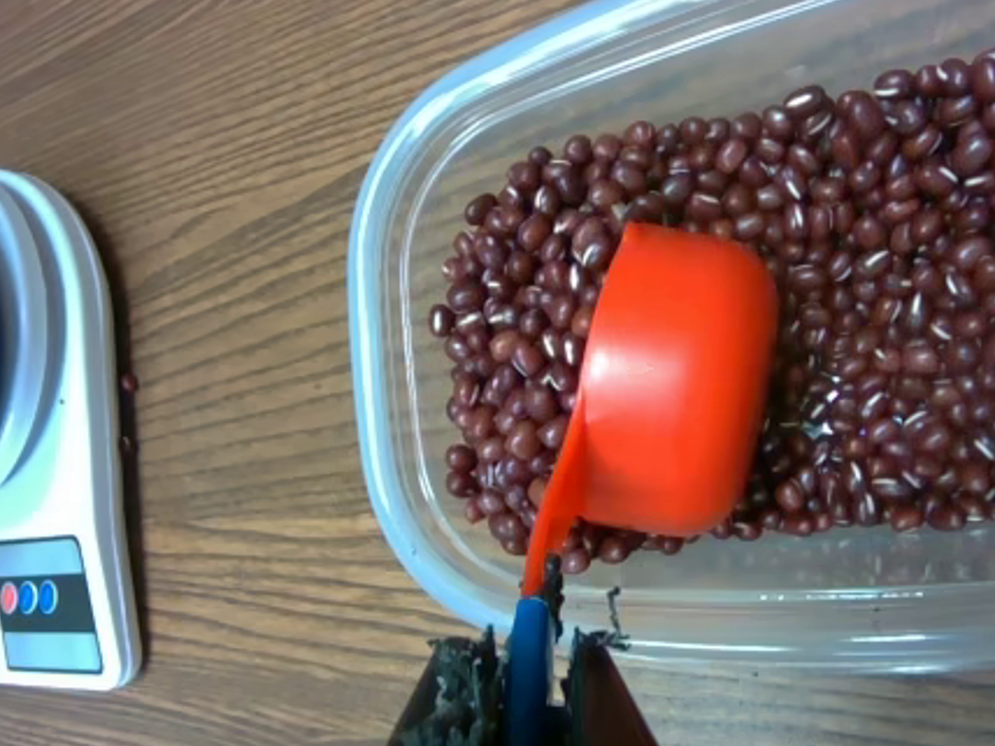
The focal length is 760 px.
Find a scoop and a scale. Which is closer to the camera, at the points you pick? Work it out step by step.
Scoop: at (679, 347), depth: about 12.7 cm
Scale: at (12, 561), depth: about 30.8 cm
Comparison: 12.7 < 30.8
Closer to the camera: scoop
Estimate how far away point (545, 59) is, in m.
0.141
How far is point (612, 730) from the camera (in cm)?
6.8
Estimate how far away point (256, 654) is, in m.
0.272
